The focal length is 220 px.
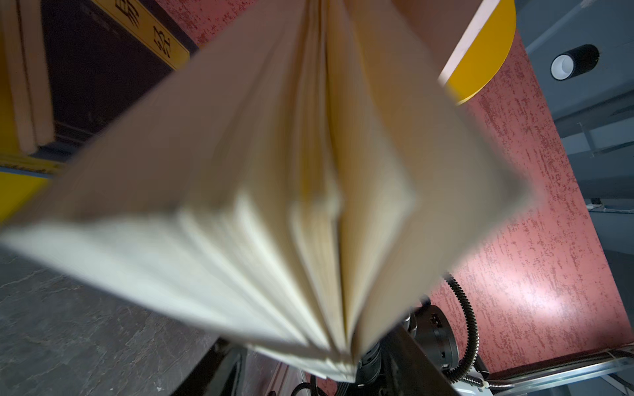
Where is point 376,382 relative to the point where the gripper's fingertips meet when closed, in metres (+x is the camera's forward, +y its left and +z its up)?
(0.117, -0.060, -0.114)

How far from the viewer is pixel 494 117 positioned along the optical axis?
2.158 ft

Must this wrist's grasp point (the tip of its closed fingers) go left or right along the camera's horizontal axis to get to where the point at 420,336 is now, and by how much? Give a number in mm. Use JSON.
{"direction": "right", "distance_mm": 103}

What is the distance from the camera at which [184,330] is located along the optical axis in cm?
35.0

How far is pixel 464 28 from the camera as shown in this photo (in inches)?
5.25

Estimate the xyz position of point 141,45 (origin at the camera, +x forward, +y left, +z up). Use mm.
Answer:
(156, 121, 99)

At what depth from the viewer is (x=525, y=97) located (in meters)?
0.647

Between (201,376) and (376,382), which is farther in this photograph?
(376,382)

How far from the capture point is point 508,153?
2.140 ft

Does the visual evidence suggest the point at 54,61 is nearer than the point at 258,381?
Yes

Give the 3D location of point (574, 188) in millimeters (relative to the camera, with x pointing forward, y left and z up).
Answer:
(628, -735, 21)

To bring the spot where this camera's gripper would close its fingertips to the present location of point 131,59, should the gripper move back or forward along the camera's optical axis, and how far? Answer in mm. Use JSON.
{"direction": "forward", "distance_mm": 52}

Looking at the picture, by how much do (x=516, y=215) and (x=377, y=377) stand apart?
696 millimetres

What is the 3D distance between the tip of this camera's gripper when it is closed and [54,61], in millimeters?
163

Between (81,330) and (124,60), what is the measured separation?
259 millimetres

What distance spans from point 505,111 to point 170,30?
2.730ft

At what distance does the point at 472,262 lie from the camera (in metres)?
0.663

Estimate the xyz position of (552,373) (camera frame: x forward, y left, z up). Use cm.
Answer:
(60.9, -65.4, -45.2)

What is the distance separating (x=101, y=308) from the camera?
9.95 inches

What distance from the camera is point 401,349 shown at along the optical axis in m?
0.072

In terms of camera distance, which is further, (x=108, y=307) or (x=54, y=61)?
(x=108, y=307)

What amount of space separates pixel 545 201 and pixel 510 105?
0.910ft

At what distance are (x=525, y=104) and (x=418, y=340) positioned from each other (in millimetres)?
773

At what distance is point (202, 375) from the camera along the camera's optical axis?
0.064m

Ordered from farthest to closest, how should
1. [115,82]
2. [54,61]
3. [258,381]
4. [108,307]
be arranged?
[258,381] → [108,307] → [115,82] → [54,61]

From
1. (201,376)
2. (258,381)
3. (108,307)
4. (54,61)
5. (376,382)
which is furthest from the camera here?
(258,381)

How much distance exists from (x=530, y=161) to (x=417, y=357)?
2.751 feet
